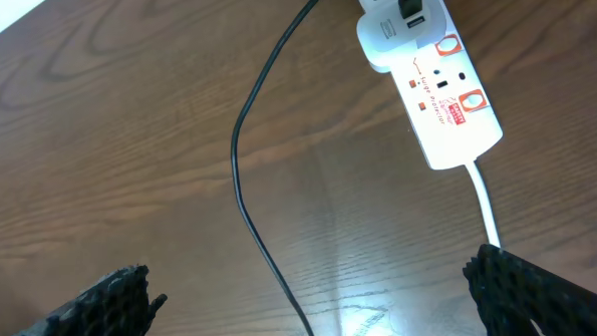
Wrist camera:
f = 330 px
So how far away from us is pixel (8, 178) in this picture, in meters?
0.49 meters

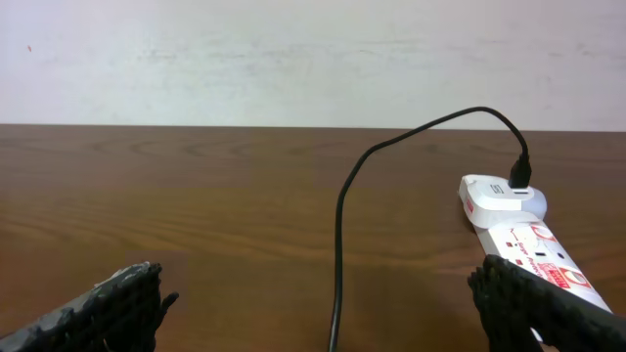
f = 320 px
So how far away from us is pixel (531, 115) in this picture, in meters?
0.56 meters

